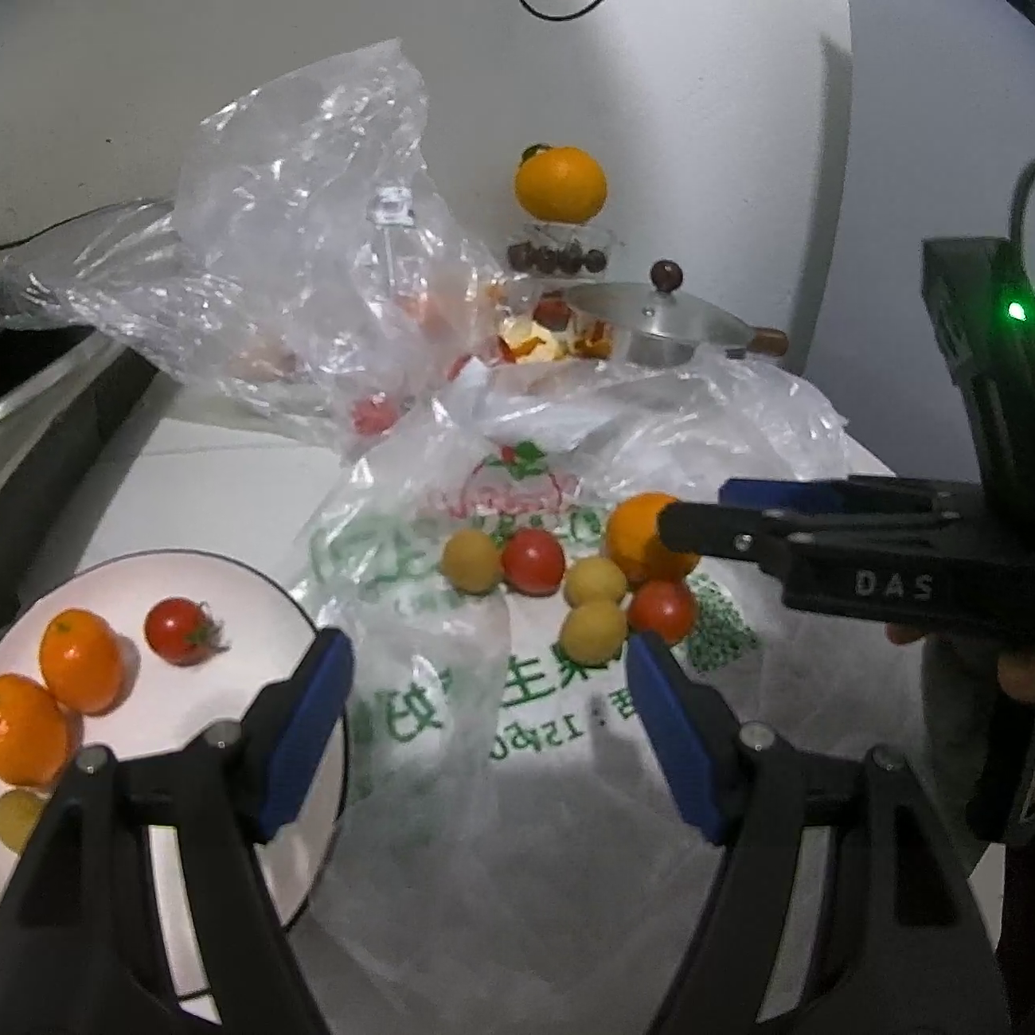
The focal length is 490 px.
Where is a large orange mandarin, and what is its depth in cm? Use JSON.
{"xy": [631, 544], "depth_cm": 19.7}
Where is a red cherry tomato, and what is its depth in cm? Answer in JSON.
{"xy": [667, 609], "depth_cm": 18.3}
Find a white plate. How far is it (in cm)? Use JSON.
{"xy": [171, 702], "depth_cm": 14.8}
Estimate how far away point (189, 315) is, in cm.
27.7
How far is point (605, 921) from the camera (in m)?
0.105
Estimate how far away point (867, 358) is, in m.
0.438
